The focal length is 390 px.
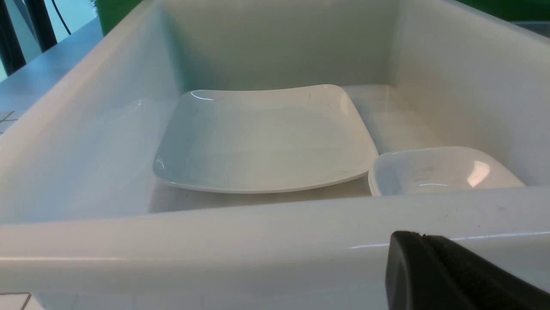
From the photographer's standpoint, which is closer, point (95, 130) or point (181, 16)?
point (95, 130)

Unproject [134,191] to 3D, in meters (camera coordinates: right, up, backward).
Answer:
(-0.130, -0.029, -0.355)

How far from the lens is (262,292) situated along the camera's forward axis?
0.456ft

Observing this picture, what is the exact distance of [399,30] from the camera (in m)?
0.543

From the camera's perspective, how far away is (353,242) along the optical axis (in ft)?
0.441

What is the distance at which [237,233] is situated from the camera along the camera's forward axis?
141 millimetres

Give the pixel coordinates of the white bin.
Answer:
[258, 241]

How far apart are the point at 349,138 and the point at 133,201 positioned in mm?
250

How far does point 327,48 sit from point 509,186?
0.343 m

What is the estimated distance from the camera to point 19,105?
0.570 m

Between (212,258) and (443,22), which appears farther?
(443,22)

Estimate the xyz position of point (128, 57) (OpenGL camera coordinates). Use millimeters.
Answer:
(-147, 101, -386)

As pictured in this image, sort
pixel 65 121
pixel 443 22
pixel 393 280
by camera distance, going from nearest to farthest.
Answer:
pixel 393 280, pixel 65 121, pixel 443 22

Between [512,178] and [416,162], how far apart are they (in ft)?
0.255

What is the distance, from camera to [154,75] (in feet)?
1.514

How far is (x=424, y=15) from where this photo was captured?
0.471 metres

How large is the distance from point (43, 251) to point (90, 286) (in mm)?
20

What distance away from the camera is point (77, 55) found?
30.09 inches
